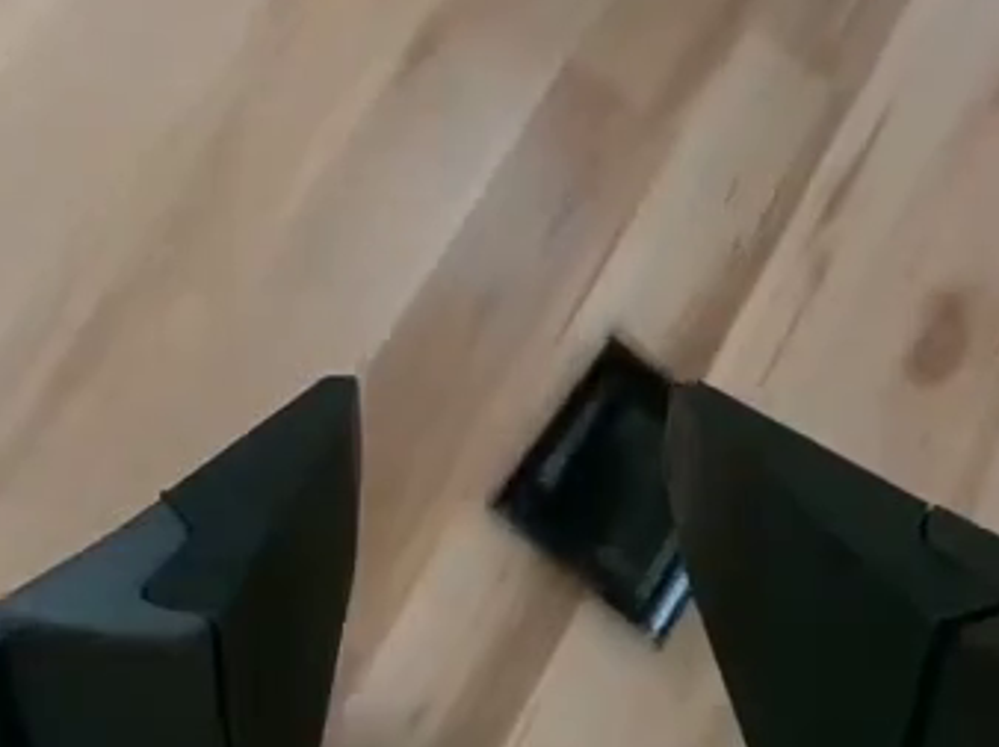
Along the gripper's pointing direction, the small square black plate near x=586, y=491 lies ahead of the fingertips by 13.5 centimeters.
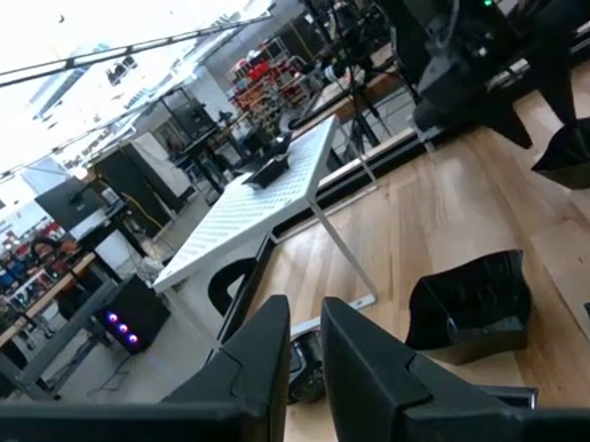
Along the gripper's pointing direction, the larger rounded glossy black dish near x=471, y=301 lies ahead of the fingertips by 21.3 centimeters.
